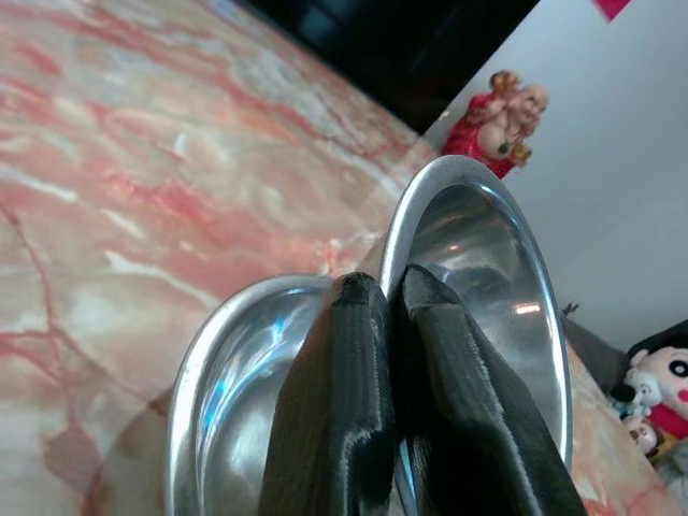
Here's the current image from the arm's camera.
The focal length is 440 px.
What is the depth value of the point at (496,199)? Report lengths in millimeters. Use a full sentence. The distance between the lens and the point at (496,199) is 154 mm.
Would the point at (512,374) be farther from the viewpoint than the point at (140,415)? no
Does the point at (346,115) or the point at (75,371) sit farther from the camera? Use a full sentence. Depth comparison of the point at (346,115) and the point at (75,371): the farther is the point at (346,115).
